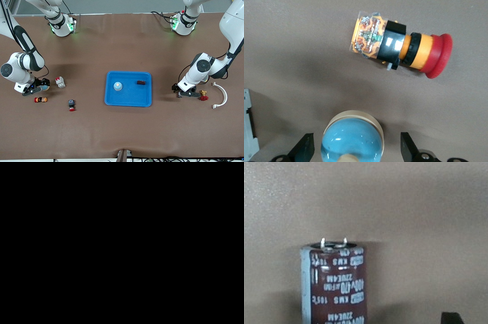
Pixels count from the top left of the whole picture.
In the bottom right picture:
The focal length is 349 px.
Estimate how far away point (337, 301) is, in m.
0.146
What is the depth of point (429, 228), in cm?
17.4
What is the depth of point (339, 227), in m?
0.175
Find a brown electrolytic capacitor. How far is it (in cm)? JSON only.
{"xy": [336, 298], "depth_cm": 14.6}
